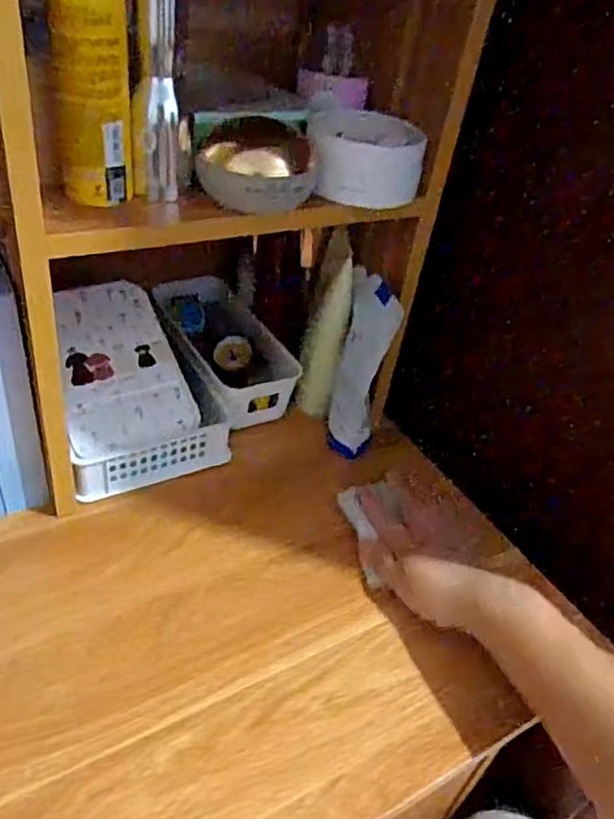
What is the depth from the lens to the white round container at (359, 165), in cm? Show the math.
Edges: (309, 139), (427, 140)
Actual size across the line of sight ≈ 9.3 cm
Apparent size = √((427 - 309)² + (140 - 139)²) = 118 px
Focal length ≈ 650 px
Depth = focal length · actual size / apparent size = 650 · 9.3 / 118 = 51.2 cm
